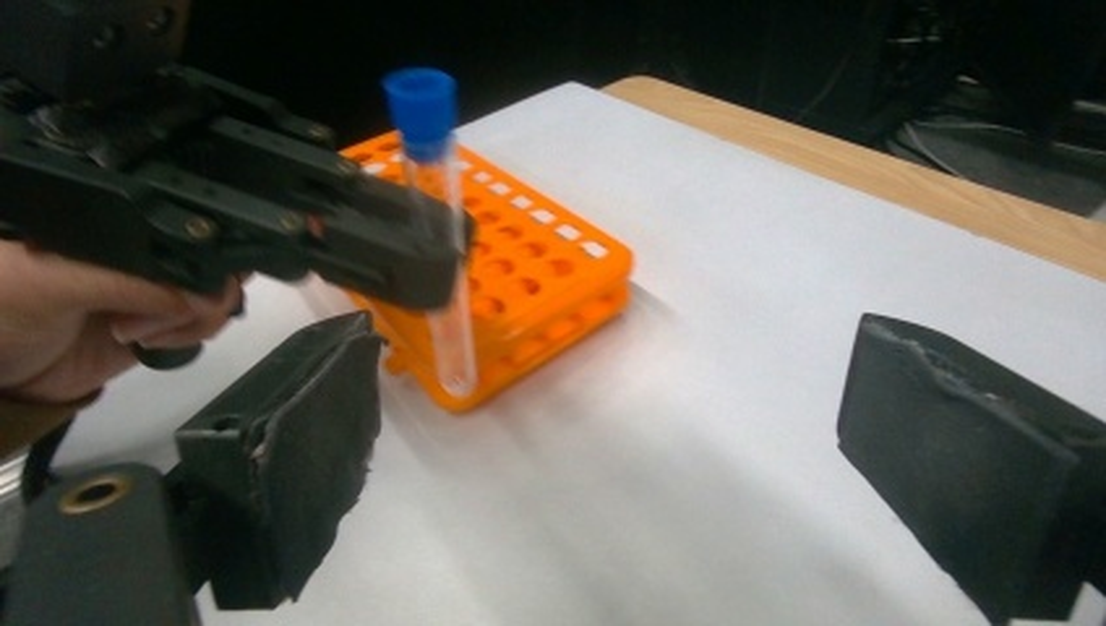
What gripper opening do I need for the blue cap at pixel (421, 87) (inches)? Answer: 0.6 in
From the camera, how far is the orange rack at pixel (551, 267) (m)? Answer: 0.299 m
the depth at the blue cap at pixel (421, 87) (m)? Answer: 0.137 m
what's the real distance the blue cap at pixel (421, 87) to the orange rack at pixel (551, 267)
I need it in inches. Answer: 6.6 in
